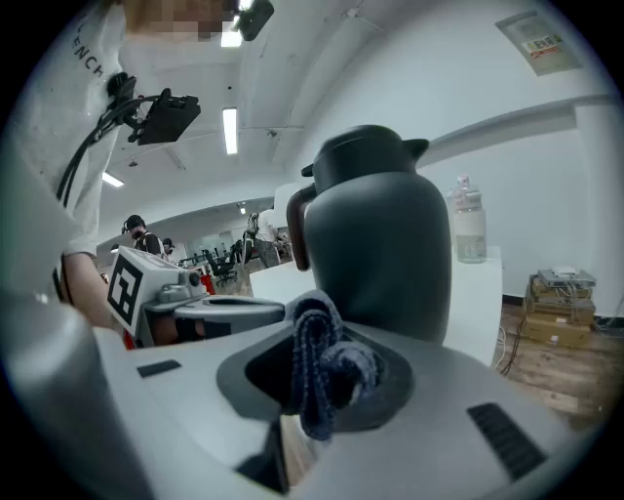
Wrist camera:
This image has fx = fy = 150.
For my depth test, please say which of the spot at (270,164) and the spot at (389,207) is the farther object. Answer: the spot at (270,164)
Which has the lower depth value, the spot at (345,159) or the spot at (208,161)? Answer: the spot at (345,159)
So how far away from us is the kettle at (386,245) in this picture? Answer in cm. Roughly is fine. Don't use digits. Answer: nine centimetres
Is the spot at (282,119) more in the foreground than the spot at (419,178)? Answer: no
